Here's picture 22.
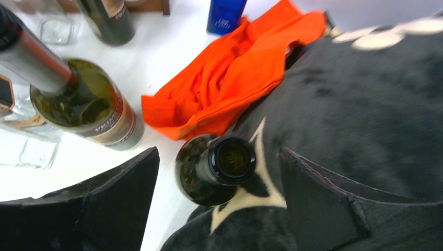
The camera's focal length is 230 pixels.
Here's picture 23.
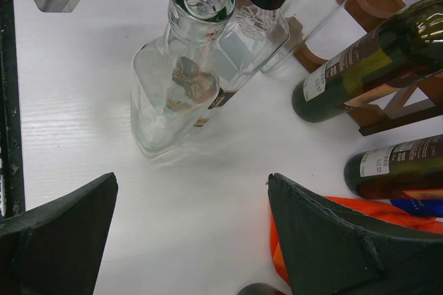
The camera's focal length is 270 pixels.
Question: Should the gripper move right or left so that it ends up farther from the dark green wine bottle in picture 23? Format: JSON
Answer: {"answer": "left"}

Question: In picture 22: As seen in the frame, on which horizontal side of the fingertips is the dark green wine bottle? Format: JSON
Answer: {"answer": "left"}

